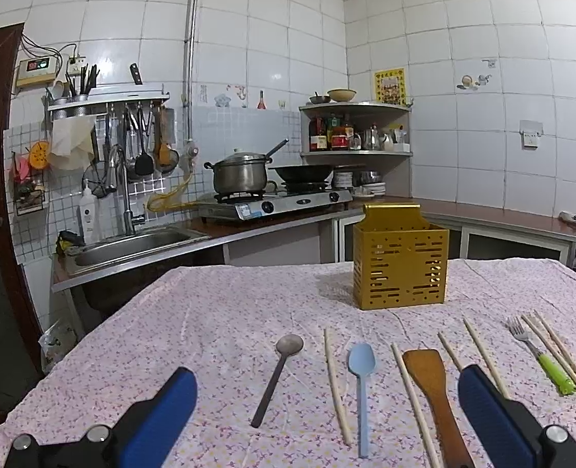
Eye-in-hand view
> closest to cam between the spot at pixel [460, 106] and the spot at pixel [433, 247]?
That's the spot at pixel [433, 247].
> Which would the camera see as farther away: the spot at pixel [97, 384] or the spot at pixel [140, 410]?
The spot at pixel [97, 384], by depth.
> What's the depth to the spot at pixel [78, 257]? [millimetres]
997 mm, roughly.
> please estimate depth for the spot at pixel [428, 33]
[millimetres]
1700 mm or so.
